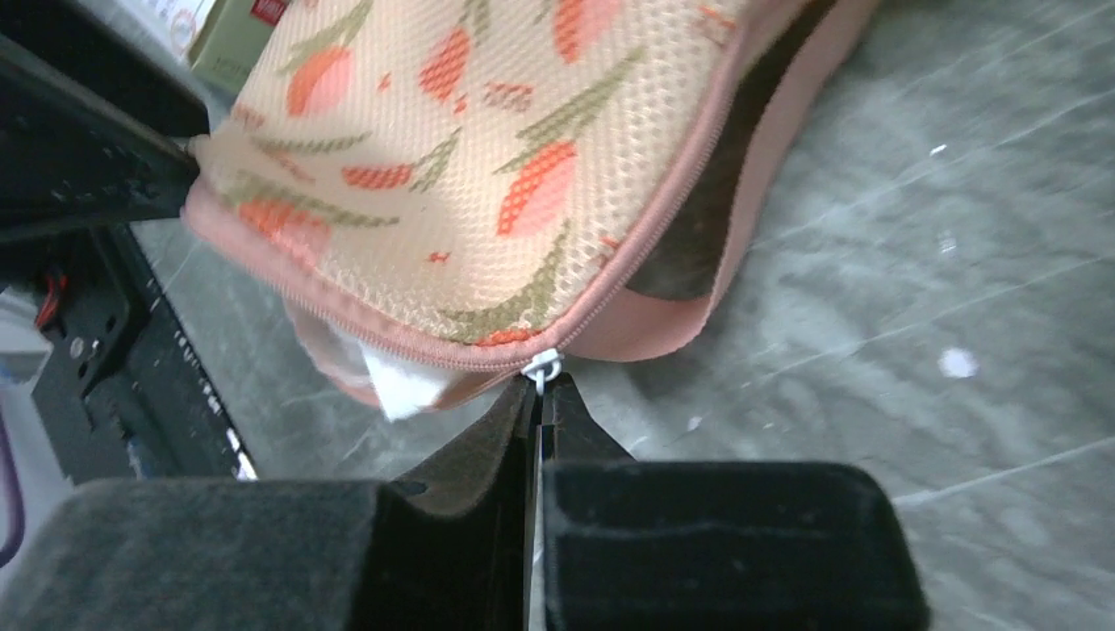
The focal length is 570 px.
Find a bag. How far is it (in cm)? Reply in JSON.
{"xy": [458, 161], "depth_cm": 15.1}
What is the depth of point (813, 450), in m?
0.15
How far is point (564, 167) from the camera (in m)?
0.14
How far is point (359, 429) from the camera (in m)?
0.23
